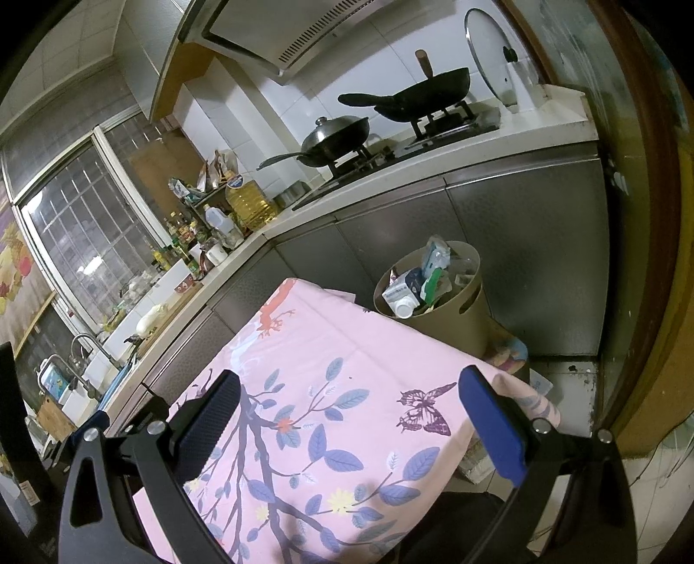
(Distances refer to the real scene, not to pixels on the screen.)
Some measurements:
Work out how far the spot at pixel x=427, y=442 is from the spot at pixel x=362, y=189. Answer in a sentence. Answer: The distance is about 588mm.
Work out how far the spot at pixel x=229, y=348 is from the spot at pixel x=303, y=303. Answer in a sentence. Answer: The distance is about 250mm.
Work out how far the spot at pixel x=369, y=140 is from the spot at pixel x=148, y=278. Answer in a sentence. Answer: The distance is about 1299mm.
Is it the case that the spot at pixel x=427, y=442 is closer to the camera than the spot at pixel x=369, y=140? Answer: Yes.
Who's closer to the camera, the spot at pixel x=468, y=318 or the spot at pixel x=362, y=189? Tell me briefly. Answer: The spot at pixel x=468, y=318, I think.
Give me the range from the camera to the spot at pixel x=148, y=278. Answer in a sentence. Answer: Its depth is about 1124mm.
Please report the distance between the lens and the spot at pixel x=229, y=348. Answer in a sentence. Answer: Its depth is about 636mm.
